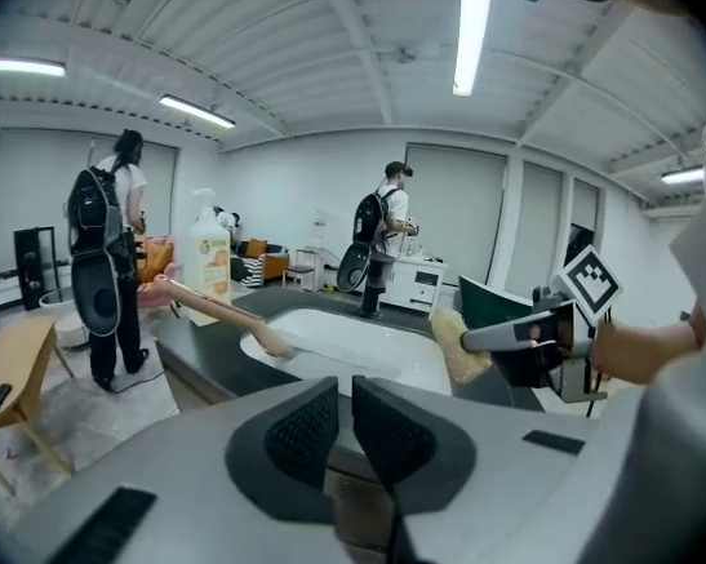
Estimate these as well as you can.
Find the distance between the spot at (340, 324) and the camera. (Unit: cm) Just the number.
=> 58.3
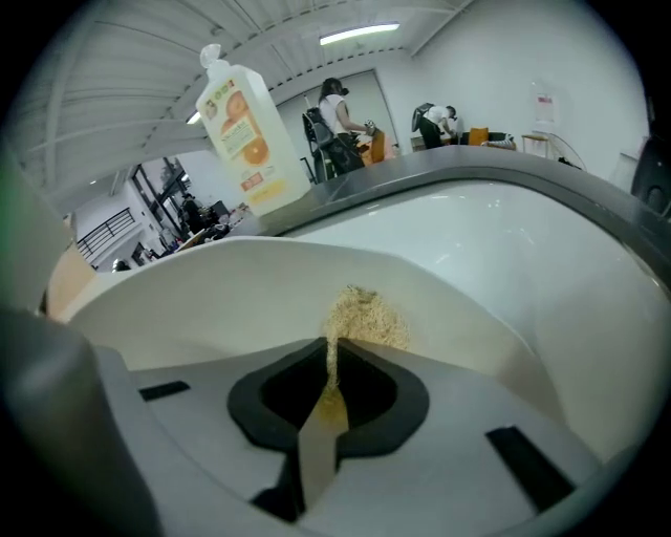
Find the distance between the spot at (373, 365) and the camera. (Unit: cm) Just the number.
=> 7.0
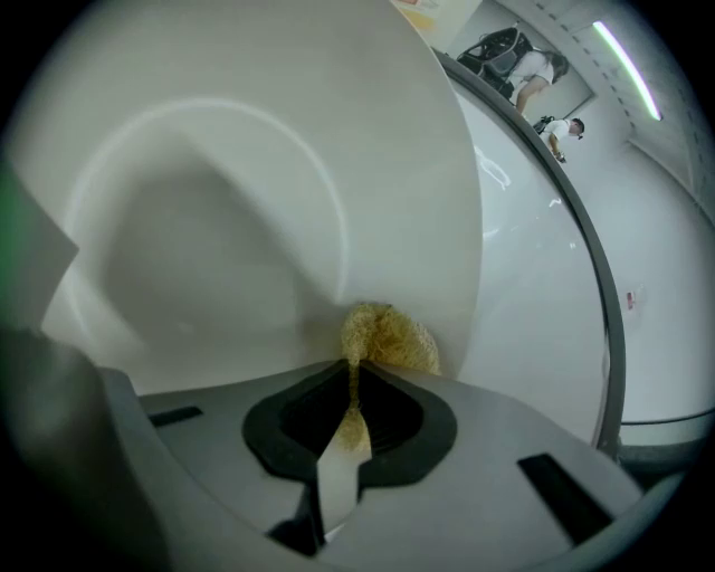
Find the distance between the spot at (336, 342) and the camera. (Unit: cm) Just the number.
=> 12.1
